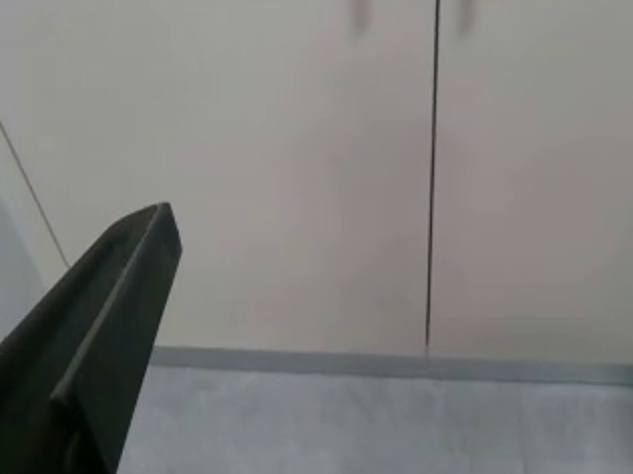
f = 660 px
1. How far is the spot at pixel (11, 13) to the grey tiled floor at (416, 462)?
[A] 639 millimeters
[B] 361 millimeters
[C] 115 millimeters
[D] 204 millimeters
[A]
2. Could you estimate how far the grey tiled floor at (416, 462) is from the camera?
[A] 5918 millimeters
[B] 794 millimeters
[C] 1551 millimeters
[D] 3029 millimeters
[B]
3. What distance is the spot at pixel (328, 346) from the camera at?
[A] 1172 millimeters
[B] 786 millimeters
[B]
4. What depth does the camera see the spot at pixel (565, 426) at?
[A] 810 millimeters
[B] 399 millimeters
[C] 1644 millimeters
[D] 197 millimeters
[A]
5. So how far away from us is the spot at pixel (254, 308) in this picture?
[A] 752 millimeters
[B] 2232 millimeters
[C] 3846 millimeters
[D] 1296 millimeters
[A]
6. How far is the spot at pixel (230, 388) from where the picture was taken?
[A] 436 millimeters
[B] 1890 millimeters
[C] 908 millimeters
[C]
